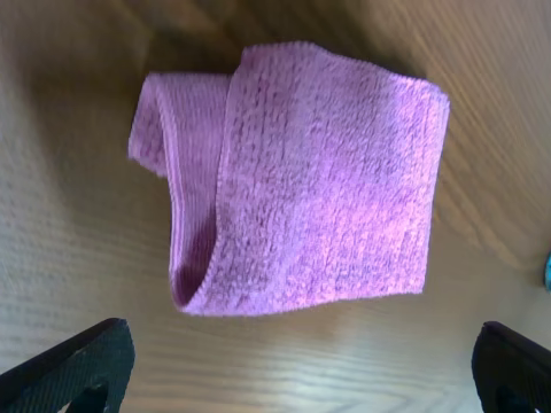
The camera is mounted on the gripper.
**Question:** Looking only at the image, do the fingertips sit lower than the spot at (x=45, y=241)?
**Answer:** Yes.

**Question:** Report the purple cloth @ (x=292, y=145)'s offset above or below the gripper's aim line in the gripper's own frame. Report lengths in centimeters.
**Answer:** Looking through the wrist camera, the vertical separation between the gripper's forward line and the purple cloth @ (x=292, y=145) is 2.9cm up.

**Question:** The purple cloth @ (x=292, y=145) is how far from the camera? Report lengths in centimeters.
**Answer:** Judging by eye, the purple cloth @ (x=292, y=145) is 15.0cm from the camera.

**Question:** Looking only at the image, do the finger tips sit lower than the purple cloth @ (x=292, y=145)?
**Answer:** Yes.

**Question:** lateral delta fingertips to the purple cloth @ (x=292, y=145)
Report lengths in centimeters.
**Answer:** The lateral move that lines the hand up with the purple cloth @ (x=292, y=145) is 0.2cm left.

